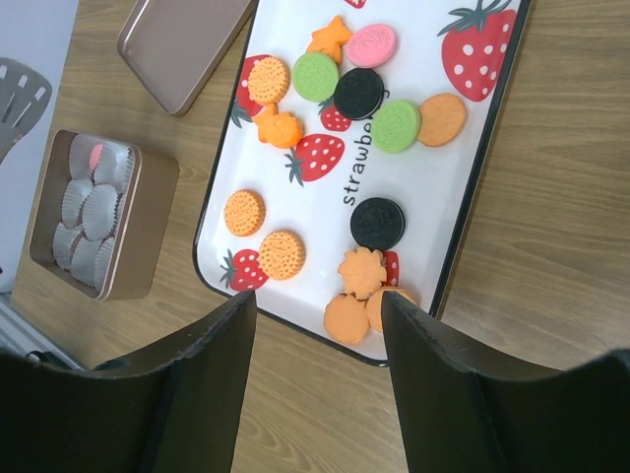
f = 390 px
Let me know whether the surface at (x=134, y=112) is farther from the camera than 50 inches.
No

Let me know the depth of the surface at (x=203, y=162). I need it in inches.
Roughly 17.6 inches

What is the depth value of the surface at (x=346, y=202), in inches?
Roughly 13.8 inches

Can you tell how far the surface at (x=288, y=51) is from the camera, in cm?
Roughly 39.0 centimetres

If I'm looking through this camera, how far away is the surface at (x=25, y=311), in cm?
Roughly 62.2 centimetres

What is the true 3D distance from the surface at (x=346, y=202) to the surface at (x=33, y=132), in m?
Roughly 0.606 metres

